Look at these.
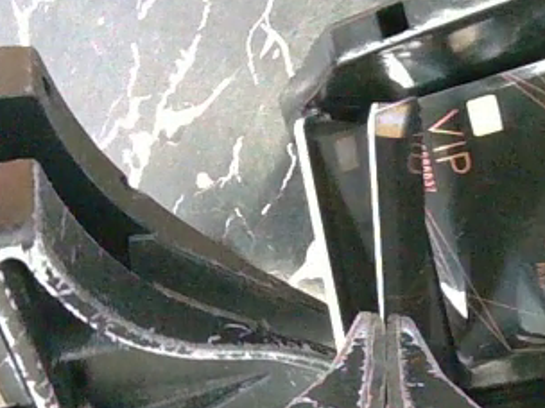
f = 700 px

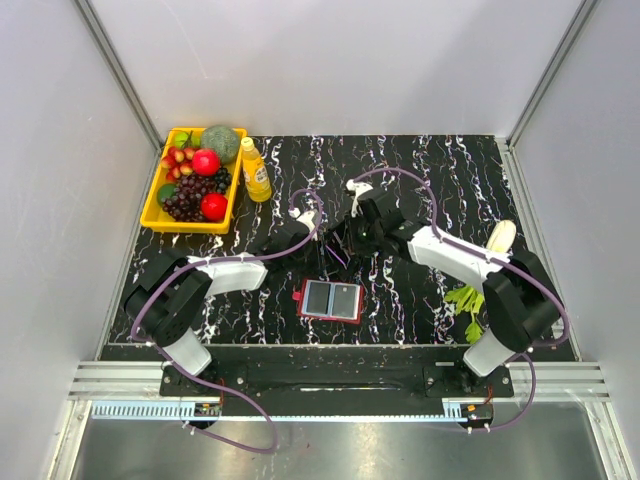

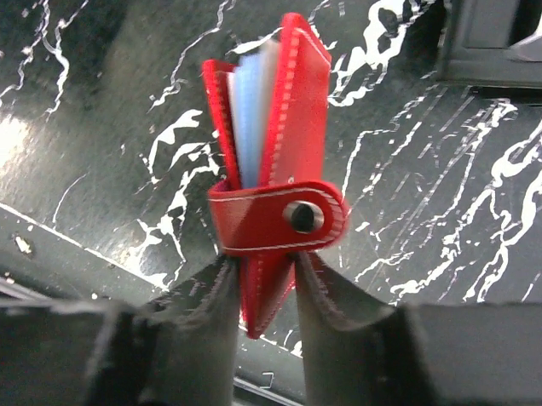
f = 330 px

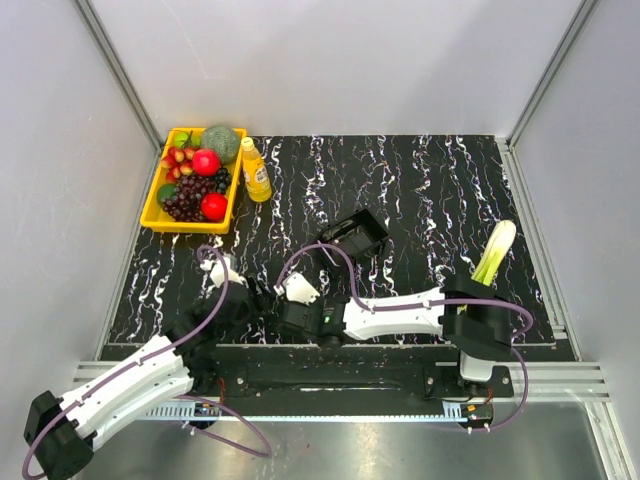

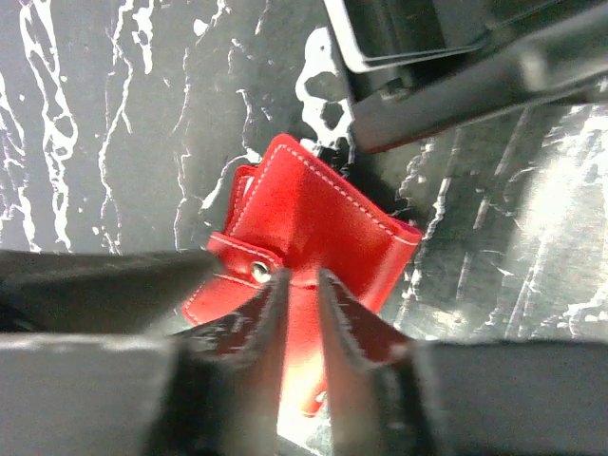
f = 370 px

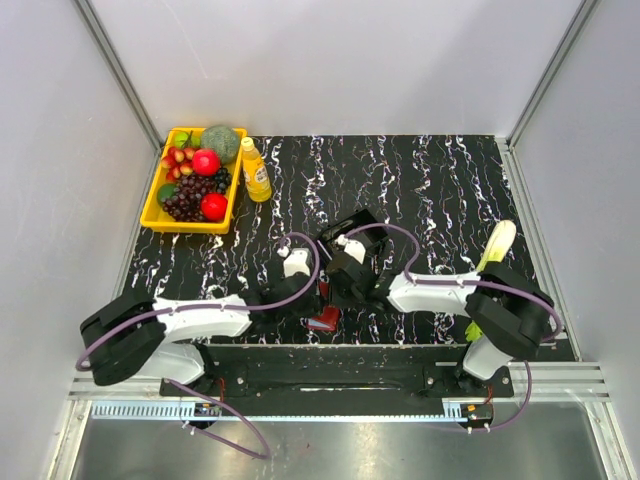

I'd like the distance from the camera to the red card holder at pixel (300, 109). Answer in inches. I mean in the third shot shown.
4.3 inches

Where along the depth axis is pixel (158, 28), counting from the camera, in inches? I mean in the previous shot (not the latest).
6.5 inches

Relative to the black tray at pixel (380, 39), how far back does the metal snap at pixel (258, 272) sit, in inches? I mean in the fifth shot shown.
2.9 inches

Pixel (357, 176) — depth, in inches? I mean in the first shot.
7.2 inches

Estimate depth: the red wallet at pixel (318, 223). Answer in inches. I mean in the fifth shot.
5.4 inches

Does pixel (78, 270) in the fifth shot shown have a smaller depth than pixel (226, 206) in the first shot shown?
yep

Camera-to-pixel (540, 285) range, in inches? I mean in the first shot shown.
7.9 inches

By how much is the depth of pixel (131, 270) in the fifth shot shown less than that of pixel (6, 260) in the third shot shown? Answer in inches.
1.0 inches

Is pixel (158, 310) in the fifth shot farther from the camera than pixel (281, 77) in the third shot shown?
yep

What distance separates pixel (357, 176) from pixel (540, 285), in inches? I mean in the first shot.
2.7 inches

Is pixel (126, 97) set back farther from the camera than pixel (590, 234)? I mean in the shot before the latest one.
yep

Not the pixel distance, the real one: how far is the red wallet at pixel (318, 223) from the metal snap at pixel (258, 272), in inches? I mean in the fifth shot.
1.4 inches

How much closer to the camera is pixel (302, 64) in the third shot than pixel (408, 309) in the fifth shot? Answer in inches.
2.0 inches

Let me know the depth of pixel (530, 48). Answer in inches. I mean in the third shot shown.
5.3 inches

